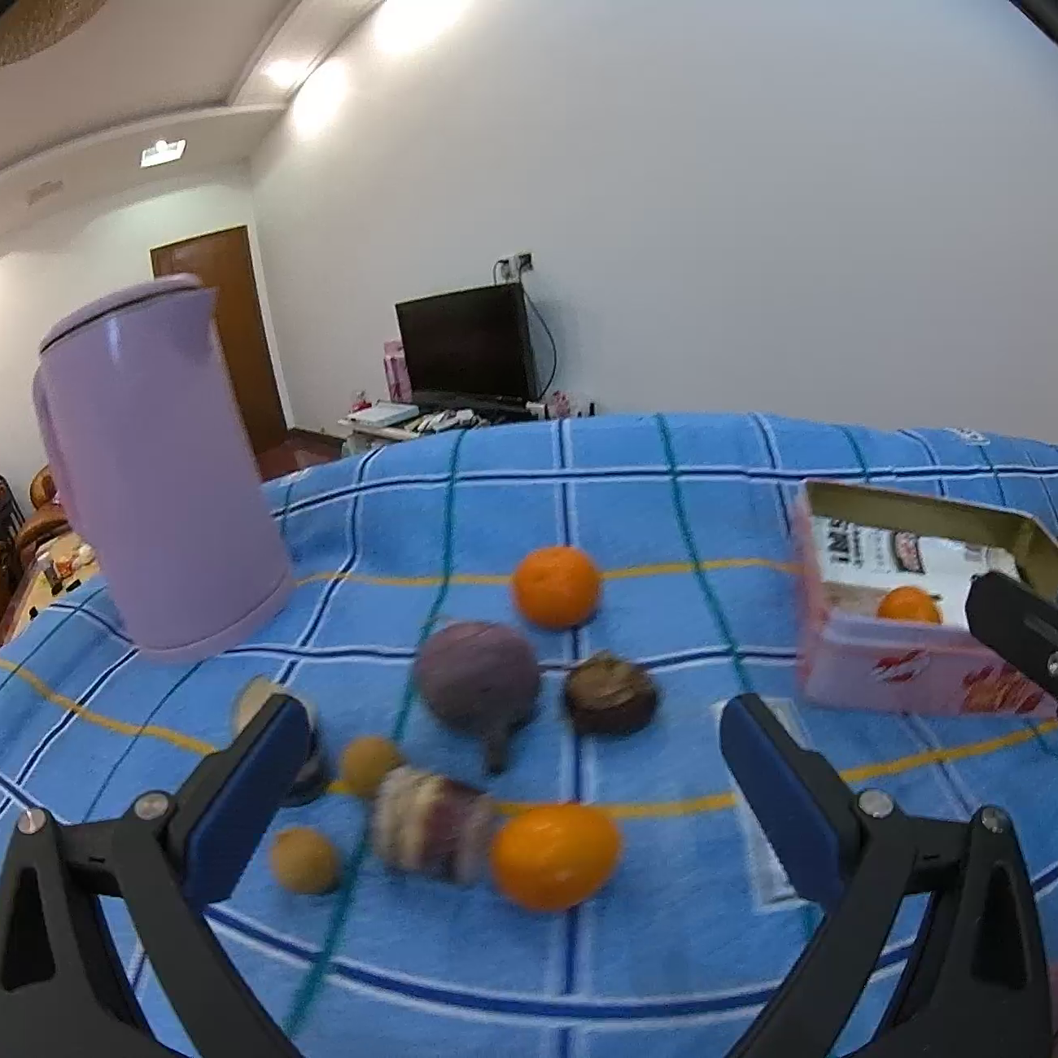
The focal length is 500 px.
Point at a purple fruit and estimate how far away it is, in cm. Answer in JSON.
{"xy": [478, 674], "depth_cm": 18.3}
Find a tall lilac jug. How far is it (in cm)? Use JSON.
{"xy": [153, 465], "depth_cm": 22.3}
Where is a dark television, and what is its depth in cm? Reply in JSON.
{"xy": [465, 339], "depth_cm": 180.5}
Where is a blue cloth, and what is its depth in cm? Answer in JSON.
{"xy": [696, 931], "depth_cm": 11.5}
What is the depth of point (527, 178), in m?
1.41
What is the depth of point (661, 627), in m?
0.25
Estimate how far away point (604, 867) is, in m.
0.13
